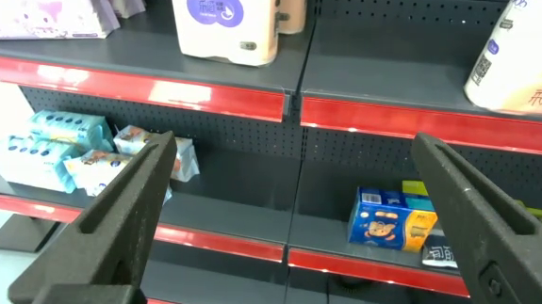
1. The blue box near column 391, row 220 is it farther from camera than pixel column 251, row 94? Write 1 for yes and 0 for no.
1
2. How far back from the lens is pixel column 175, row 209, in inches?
28.5 in
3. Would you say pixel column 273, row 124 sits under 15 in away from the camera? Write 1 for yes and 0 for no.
0
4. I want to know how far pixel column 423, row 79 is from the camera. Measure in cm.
44.3 cm
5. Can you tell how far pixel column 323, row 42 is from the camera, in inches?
20.9 in
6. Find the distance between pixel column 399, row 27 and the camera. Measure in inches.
22.7 in
